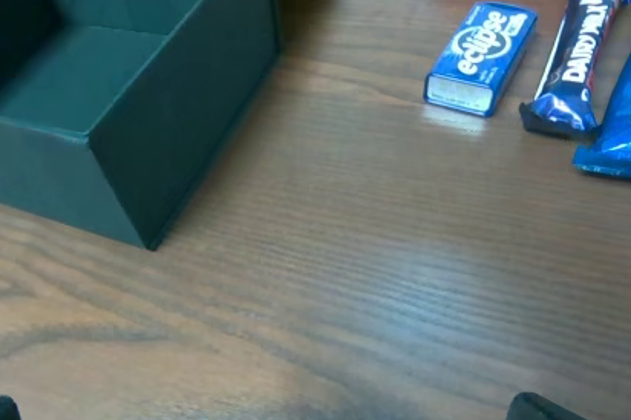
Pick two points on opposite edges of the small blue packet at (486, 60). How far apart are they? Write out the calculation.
True size ≈ 4.0 cm
Edges: (451, 41), (511, 73)
Apparent size = √((511 - 451)² + (73 - 41)²) = 68 px
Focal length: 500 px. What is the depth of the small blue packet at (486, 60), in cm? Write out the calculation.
Depth = focal length · true size / apparent size = 500 · 4.0 / 68 = 29.4 cm
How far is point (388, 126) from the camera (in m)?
0.285
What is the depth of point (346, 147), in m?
0.280
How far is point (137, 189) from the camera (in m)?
0.235
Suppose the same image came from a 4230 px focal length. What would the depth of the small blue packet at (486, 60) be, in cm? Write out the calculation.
Depth = focal length · true size / apparent size = 4230 · 4.0 / 68 = 248.8 cm
